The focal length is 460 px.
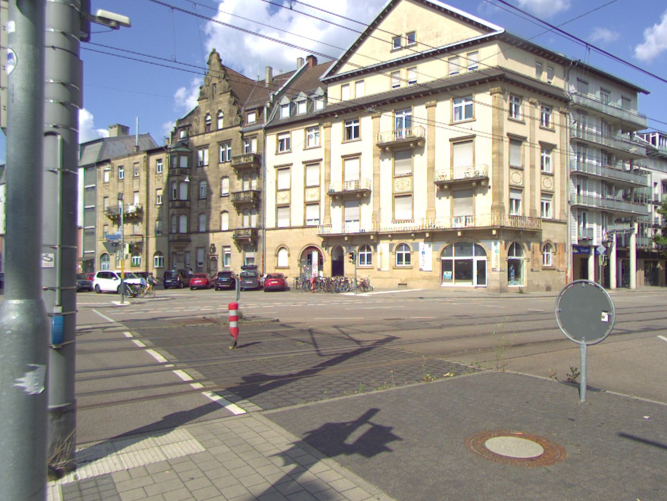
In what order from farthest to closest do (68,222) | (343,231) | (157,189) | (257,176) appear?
(157,189)
(257,176)
(343,231)
(68,222)

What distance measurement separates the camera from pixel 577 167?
129ft

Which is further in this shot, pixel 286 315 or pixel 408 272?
pixel 408 272

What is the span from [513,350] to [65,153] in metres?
7.41

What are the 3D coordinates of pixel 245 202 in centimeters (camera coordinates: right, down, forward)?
(-908, -473, 4820)

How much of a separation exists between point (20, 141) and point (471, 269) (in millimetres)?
35725

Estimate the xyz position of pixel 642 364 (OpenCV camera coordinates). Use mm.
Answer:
(4777, 1697, 7078)

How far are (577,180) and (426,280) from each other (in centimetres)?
1649

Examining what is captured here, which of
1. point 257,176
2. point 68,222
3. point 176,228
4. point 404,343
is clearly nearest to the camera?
point 68,222

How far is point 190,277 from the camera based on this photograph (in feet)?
141

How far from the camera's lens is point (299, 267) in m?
44.5

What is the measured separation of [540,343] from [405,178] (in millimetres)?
30469

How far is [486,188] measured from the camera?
1369 inches

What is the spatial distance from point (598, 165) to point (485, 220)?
50.3 feet

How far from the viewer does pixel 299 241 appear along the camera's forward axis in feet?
145

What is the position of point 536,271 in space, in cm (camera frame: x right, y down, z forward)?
(1612, 163, 3667)

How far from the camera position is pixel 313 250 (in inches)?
1725

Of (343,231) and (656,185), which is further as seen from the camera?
(656,185)

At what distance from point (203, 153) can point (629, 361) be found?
5009 cm

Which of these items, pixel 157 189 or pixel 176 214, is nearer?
pixel 176 214

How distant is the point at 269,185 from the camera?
153 feet

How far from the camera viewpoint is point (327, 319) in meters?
12.8

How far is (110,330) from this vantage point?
10565 millimetres
